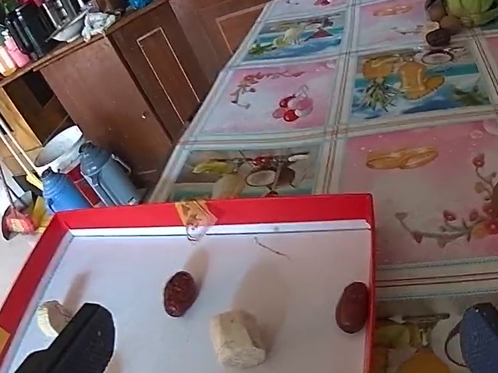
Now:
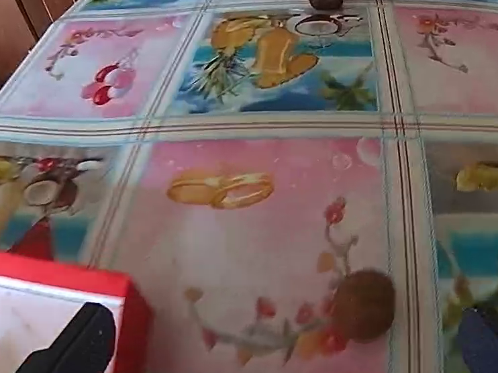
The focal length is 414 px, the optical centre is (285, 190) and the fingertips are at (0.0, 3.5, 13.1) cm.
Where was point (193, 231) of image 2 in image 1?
[391, 183]
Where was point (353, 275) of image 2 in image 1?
out of view
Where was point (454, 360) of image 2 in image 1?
out of view
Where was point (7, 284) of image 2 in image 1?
[255, 229]
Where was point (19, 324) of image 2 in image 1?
[270, 253]
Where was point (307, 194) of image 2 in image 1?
[459, 154]
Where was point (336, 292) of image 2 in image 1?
[490, 201]
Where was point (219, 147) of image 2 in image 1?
[393, 136]
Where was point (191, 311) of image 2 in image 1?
[402, 224]
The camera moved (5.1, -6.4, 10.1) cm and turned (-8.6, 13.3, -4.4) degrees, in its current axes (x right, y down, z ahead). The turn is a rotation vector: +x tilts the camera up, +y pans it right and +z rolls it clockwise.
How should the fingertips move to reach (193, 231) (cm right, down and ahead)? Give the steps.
Same point in image 1: (391, 183)
Lens distortion: small
Without the rotation = (391, 183) rotated by (8.6, -13.3, 4.4) degrees = (296, 126)
Shift in y = 126 − 231 = -105 px
Pixels from centre = 126 − 190 = -64 px
Depth = (focal length × move down − pixels from centre × move ahead) ÷ shift = (414 × (-6.4) − (-64) × 10.1) ÷ (-105) = (-2649.6 − (-646.4)) ÷ (-105) = -2003.2 ÷ (-105) = 19.1 cm
Right of the camera = (x − centre x) × depth ÷ focal length = (193 − 285) × 19.1 ÷ 414 = -4.2 cm
Down from the camera = (y − centre y) × depth ÷ focal length = (231 − 190) × 19.1 ÷ 414 = 1.9 cm
Offset = (right, down, depth) − fingertips = (-4.2, 1.9, 19.1) − (0.0, 3.5, 13.1) = (-4.2, -1.6, 6.0) cm
Between the fingers? no
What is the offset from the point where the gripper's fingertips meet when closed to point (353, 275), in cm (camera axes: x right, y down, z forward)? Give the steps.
Same point in image 1: out of view, so can't triangulate
Estimated depth ≈ 14.3 cm
Right of the camera = (x − centre x) × depth ÷ focal length = (353 − 285) × 14.3 ÷ 414 = 2.3 cm
Down from the camera = (y − centre y) × depth ÷ focal length = (275 − 190) × 14.3 ÷ 414 = 2.9 cm
Offset = (right, down, depth) − fingertips = (2.3, 2.9, 14.3) − (0.0, 3.5, 13.1) = (2.3, -0.6, 1.2) cm
Between the fingers? maybe
